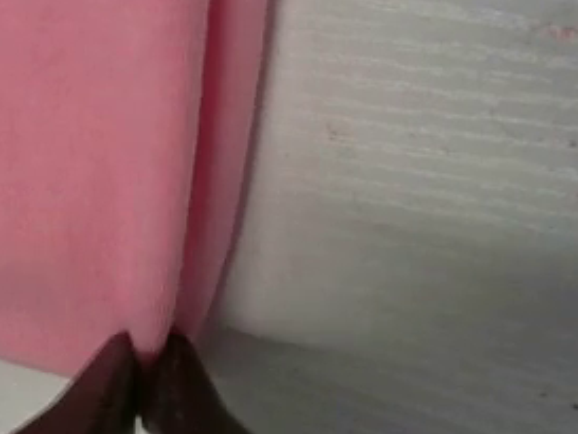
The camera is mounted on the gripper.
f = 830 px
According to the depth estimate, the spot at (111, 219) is 13.6 centimetres from the camera.
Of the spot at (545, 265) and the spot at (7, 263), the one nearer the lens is the spot at (545, 265).
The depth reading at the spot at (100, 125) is 13.1 centimetres.
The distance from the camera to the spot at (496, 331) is 12.3 centimetres.
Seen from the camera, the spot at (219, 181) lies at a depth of 13.0 centimetres.
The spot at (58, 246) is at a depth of 14.2 centimetres.
